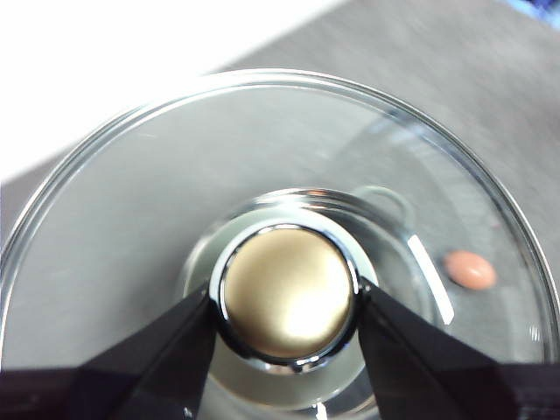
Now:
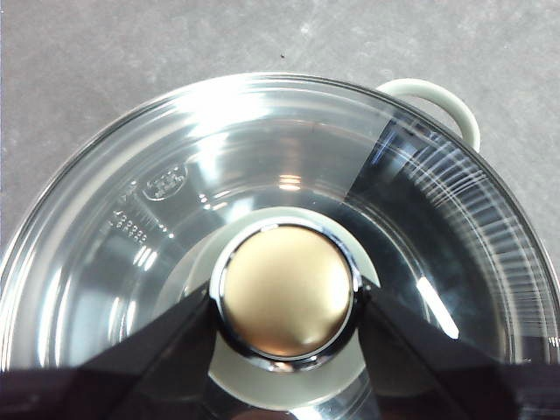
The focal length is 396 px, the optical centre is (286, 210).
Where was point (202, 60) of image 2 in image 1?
[262, 173]
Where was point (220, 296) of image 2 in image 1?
moved
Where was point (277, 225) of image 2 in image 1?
moved
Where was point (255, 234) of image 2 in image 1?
moved
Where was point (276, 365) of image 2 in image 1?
moved
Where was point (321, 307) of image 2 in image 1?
moved
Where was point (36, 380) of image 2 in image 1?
on the gripper
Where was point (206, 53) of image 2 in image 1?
[265, 169]
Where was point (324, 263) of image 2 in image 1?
moved
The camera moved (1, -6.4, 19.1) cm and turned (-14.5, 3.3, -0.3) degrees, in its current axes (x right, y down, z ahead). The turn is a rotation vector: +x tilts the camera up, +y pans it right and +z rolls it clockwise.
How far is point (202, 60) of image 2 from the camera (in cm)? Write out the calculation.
Same point in image 1: (262, 173)
Lens distortion: small
With the camera's turn undone = (262, 173) rotated by (14.5, -3.3, 0.3) degrees = (237, 66)
Shift in x = 237 - 202 = 35 px
Pixels from centre = 237 - 286 = -49 px
Depth = (focal length · move right - pixels from centre · move ahead) / shift = (396 · 1 - (-49) · 19.1) / 35 = (396 - (-935.9)) / 35 = 1331.9 / 35 = 38.1 cm
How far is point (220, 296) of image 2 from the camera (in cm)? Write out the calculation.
Same point in image 1: it moved, so can't triangulate
Depth by eye ≈ 11.2 cm
